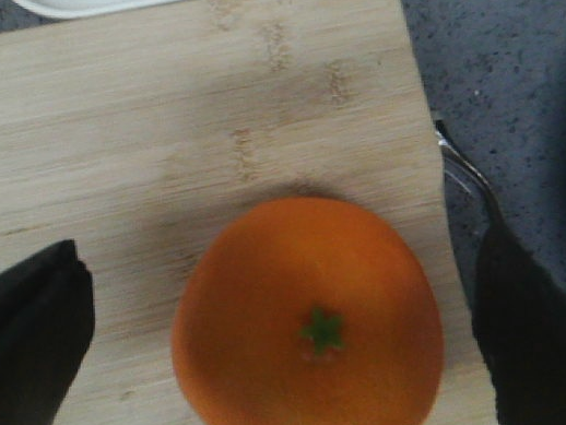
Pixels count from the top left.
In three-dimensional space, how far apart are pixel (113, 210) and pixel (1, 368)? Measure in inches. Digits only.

4.8

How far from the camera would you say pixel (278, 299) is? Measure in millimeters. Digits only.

138

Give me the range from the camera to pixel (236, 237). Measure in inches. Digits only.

6.0

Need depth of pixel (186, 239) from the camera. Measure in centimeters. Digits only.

19.3

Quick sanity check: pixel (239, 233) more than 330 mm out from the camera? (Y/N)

N

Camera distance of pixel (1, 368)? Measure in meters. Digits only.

0.076

